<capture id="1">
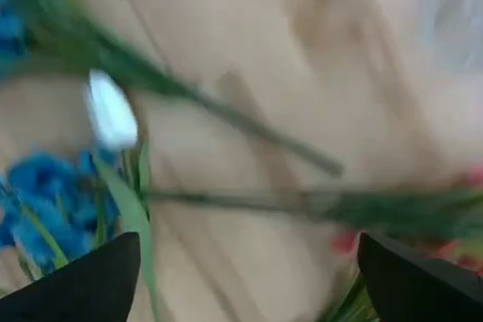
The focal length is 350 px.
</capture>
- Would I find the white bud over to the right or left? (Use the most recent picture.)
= left
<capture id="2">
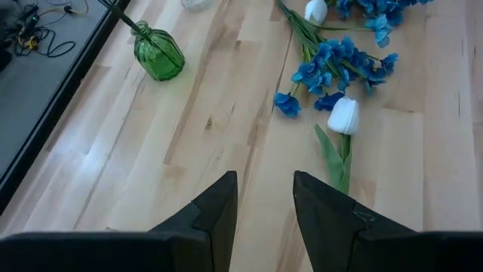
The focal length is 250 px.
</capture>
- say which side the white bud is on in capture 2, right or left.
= right
